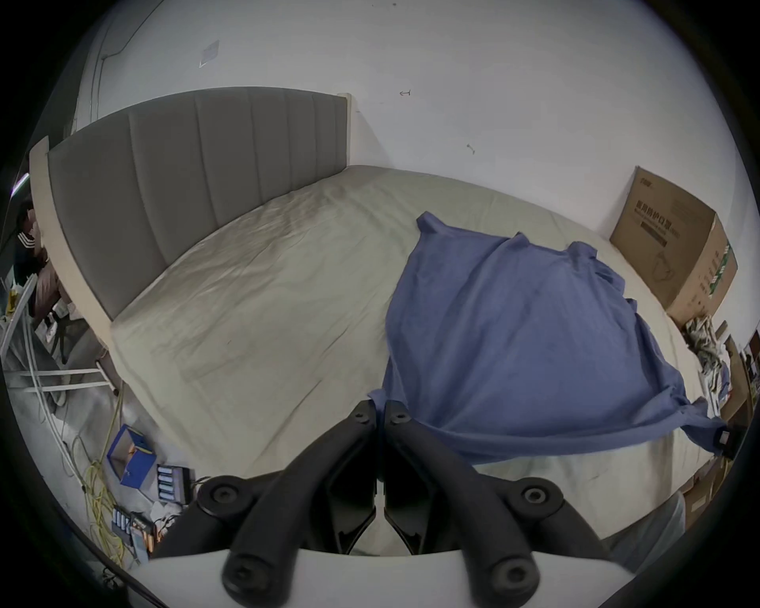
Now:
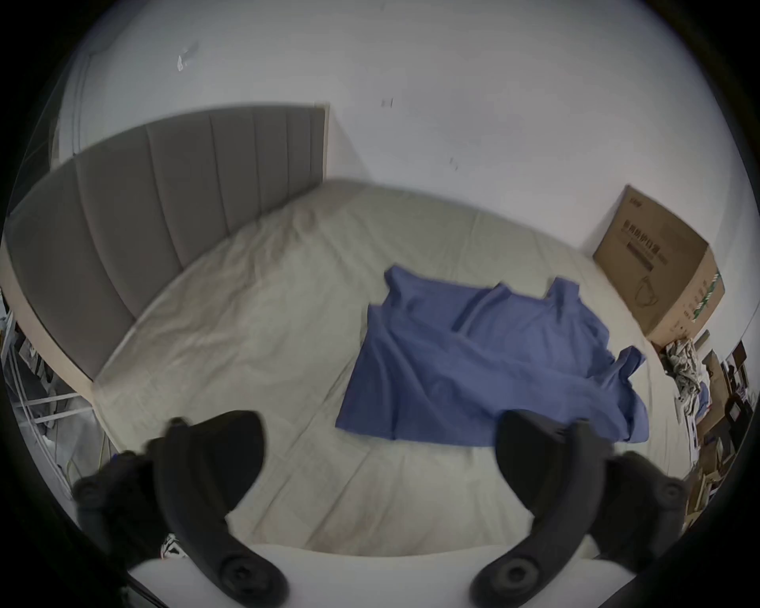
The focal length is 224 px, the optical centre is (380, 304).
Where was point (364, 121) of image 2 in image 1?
[384, 112]
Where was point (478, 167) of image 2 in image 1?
[493, 151]
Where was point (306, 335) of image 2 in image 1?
[342, 264]
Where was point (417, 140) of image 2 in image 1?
[434, 128]
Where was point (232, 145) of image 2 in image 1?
[267, 124]
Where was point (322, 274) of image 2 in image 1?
[355, 224]
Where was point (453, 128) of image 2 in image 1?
[467, 115]
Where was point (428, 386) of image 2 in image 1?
[463, 304]
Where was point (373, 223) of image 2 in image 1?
[399, 193]
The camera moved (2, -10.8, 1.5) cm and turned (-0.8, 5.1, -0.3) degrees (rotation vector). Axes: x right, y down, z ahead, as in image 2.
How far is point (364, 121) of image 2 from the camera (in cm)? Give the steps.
Match in image 1: (384, 112)
Lens distortion: too large to triangulate
Depth: about 76.1 cm
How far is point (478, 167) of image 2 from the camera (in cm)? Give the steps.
Match in image 1: (493, 151)
Lens distortion: too large to triangulate
Depth: about 79.5 cm
